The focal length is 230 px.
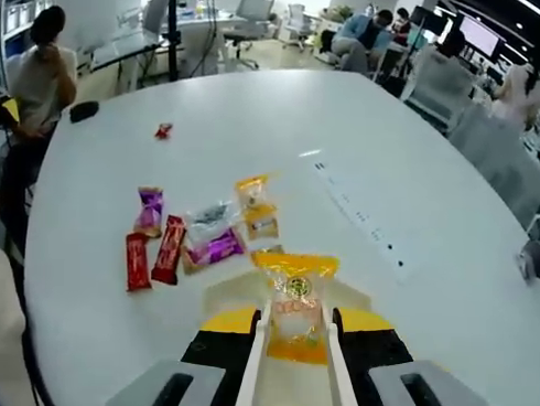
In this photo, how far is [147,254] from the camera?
28.2 centimetres

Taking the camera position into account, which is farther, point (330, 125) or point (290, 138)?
point (330, 125)

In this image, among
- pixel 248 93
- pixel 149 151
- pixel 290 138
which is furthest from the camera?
pixel 248 93

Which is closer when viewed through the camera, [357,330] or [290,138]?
[357,330]

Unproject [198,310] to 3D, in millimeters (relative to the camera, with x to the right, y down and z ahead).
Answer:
(-88, 128, 250)

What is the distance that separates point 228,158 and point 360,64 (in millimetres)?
2032

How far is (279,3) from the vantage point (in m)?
3.322

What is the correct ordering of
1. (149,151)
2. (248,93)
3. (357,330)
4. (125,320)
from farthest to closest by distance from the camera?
1. (248,93)
2. (149,151)
3. (125,320)
4. (357,330)

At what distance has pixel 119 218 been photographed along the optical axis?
1.011 ft

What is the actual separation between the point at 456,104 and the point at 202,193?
198.1 centimetres

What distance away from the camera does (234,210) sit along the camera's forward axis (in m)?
0.335

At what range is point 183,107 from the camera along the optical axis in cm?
51.2

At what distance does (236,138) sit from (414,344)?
1.571 ft

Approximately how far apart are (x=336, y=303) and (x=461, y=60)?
108.08 inches

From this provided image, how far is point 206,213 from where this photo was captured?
0.328m

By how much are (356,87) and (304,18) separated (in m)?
3.763

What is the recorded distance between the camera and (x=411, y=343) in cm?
23.8

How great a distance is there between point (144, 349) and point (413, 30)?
4228mm

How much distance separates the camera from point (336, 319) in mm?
93

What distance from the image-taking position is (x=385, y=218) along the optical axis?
0.374 m

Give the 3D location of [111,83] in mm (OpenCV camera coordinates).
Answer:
(-1783, -1278, 1872)

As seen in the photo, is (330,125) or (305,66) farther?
(305,66)

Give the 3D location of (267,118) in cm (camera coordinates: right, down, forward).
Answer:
(-0.9, -19.5, 51.7)
